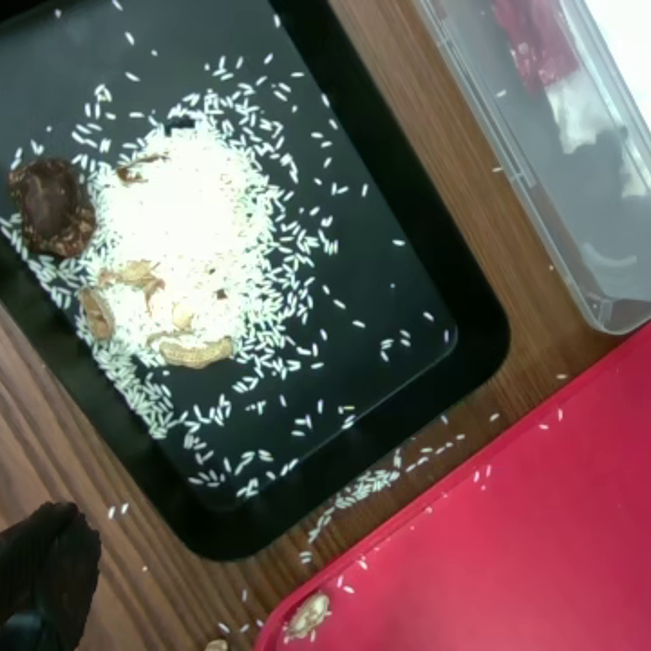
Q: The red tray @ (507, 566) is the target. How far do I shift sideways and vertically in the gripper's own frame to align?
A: 78 mm to the right / 209 mm down.
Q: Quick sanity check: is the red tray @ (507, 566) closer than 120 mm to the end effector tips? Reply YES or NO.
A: NO.
